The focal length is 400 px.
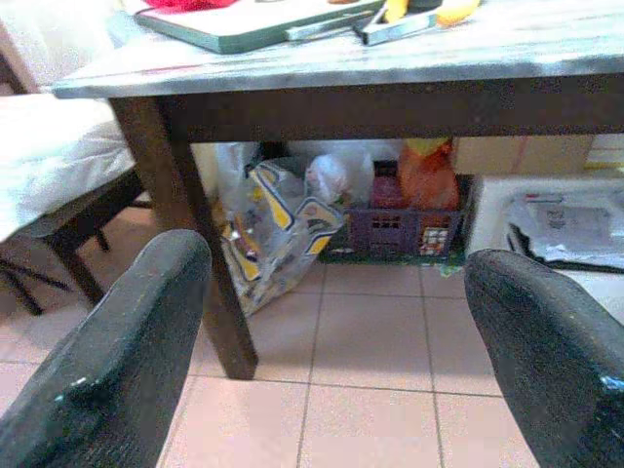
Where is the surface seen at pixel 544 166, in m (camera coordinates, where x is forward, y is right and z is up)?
(0.927, 0.533, 0.151)

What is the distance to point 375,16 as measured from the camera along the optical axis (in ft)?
1.58

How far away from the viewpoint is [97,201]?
31.52 inches

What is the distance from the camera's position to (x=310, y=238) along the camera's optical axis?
36.82 inches

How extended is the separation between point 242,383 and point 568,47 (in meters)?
0.83

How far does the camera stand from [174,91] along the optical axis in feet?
1.42

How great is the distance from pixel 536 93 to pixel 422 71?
5.13 inches

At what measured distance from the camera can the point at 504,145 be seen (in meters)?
0.91

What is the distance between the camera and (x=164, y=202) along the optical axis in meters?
0.58

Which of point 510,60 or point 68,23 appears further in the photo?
point 68,23

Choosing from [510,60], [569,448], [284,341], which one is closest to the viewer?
[569,448]

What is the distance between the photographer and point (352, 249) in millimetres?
1143

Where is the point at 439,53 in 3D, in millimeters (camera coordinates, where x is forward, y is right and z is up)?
(408, 126, 182)

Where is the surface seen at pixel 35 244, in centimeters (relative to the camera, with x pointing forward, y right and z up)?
(73.1, -51.3, -2.4)

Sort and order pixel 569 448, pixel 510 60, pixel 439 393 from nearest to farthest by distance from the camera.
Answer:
1. pixel 569 448
2. pixel 510 60
3. pixel 439 393

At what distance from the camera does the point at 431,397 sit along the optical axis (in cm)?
83.8

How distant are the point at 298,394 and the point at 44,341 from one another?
2.227 ft

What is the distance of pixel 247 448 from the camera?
2.606ft

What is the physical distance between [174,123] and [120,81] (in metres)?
0.08

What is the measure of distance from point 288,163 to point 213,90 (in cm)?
67.3

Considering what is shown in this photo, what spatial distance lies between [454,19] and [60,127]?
714 millimetres

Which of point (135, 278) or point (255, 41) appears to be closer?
point (135, 278)

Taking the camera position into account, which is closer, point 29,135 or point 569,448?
point 569,448
